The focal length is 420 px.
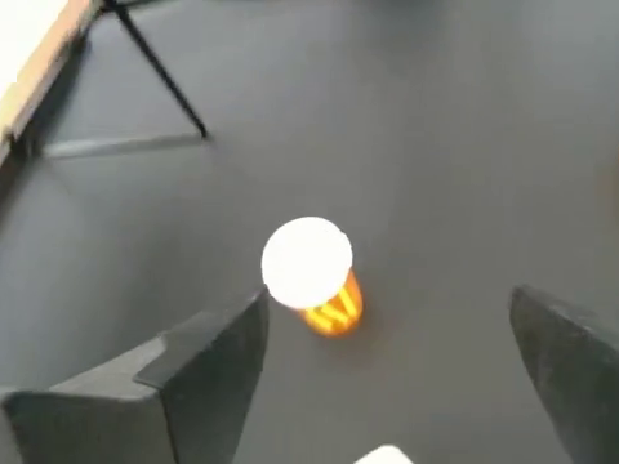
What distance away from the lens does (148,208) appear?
36.1 centimetres

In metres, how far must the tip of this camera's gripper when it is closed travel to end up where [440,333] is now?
0.149

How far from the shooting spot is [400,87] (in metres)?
0.351

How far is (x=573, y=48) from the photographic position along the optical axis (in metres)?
0.319

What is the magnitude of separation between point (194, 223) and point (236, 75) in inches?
6.71

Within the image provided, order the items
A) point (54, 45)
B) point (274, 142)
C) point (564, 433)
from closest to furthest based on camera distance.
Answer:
point (564, 433) < point (54, 45) < point (274, 142)

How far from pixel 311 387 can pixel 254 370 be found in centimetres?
16.1

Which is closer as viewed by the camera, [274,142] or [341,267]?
[341,267]

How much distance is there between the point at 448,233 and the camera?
0.884 ft

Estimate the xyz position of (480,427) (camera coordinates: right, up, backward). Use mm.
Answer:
(90, -103, -209)

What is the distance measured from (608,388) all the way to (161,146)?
39.3 cm

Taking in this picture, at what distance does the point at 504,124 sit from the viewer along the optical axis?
30.1 cm

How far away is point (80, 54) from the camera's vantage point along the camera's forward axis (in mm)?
522

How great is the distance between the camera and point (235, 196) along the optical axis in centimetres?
34.0

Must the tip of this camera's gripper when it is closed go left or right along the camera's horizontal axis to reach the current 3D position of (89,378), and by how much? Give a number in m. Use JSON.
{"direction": "left", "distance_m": 0.055}

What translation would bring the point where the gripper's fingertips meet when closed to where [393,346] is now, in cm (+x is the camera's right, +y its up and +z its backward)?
(3.0, -4.8, -13.6)

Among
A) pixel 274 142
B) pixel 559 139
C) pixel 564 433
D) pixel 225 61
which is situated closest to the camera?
pixel 564 433

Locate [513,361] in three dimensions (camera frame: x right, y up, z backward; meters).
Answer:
(0.113, -0.072, -0.220)

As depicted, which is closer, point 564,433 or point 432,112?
point 564,433

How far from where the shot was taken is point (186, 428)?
0.069 meters

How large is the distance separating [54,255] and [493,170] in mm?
354

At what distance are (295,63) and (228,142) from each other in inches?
4.13

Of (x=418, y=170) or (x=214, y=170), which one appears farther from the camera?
(x=214, y=170)

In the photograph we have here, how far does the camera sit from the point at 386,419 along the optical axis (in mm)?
225

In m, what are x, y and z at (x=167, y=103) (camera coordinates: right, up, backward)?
(-0.139, 0.126, -0.427)

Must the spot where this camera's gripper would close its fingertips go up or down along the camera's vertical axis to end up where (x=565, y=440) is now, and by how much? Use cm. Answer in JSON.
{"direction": "down", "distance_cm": 2.2}

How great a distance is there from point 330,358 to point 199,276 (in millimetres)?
118
